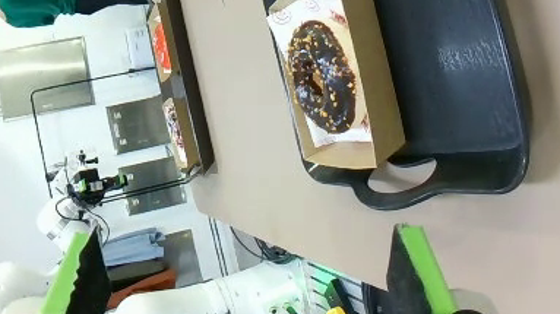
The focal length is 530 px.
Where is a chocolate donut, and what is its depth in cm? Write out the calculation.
Location: (319, 67)
Edges: (309, 21), (336, 131)
Size in the image = √((336 - 309)² + (131 - 21)²) = 113 px
Physical size ≈ 9.0 cm
Distance from the camera = focal length · physical size / size in the image = 530 · 9.0 / 113 = 42.2 cm
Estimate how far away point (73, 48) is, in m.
4.325
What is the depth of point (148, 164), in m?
4.482
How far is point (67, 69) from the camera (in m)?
4.293
